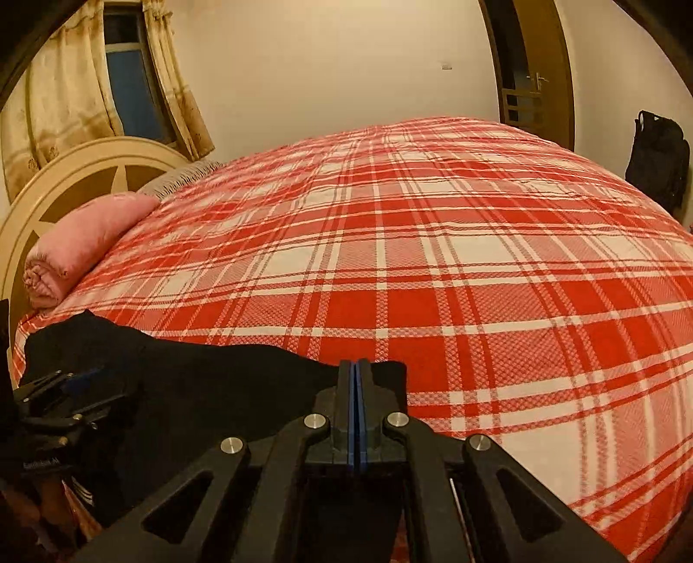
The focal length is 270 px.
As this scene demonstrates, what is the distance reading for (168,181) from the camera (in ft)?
3.278

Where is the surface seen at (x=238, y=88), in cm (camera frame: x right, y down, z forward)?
(-80.6, -154.0, 139.7)

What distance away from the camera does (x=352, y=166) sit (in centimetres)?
47.3

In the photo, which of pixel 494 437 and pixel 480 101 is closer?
pixel 494 437

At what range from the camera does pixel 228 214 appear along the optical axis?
1.458 ft

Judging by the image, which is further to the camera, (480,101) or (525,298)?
(480,101)

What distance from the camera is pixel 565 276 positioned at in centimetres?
15.0

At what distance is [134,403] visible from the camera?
127mm

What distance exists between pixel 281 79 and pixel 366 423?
85.89 inches

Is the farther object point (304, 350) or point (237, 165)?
point (237, 165)

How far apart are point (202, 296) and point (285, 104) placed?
1.967 metres

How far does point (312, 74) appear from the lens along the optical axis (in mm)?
1459

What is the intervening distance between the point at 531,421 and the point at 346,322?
0.123 meters

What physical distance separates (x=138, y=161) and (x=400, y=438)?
180.2 centimetres

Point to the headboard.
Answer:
(65, 182)

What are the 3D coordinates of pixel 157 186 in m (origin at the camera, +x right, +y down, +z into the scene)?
(-0.901, -0.526, 0.944)

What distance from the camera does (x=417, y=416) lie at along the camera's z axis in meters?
0.113

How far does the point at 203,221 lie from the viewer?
0.464 m
